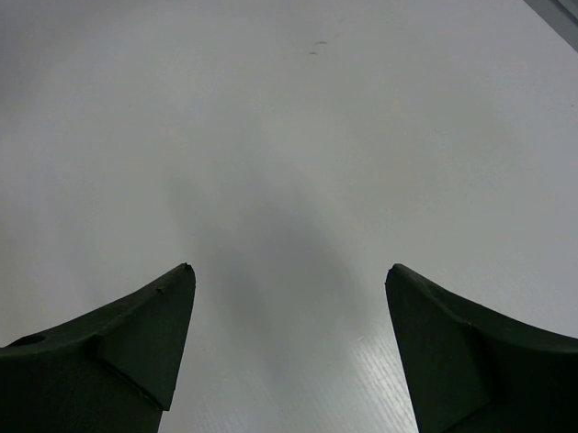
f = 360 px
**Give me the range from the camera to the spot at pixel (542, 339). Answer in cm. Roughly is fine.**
Somewhere near 7 cm.

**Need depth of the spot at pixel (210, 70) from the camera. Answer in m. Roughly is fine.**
The spot at pixel (210, 70) sits about 0.43 m away.

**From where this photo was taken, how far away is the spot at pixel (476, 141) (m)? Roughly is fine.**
Maybe 0.37 m.

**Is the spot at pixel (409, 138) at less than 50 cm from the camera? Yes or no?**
Yes.

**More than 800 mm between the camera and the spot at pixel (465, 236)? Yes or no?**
No.

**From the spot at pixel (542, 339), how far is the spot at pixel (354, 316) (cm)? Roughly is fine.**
Looks like 28 cm.

